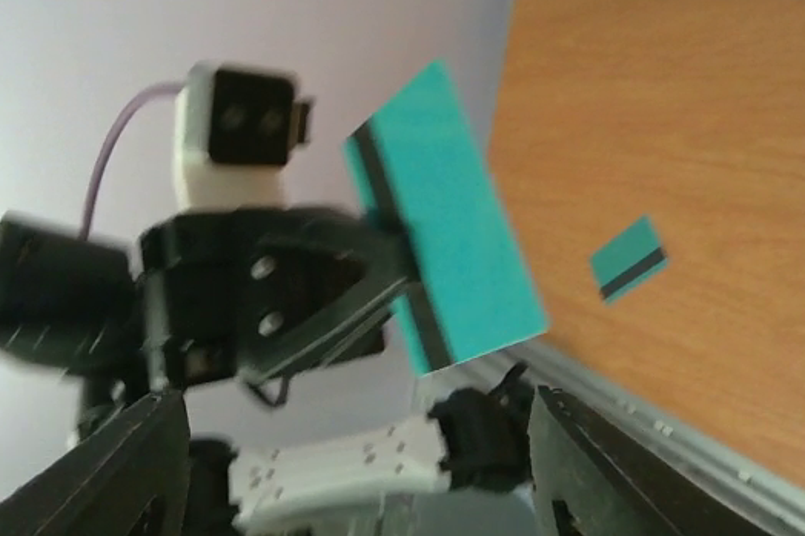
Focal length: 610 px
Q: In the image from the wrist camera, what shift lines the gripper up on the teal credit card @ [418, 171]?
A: Move the gripper 1.8 centimetres to the right and 0.0 centimetres up.
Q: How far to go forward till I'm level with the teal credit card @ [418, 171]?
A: Something like 10.1 centimetres.
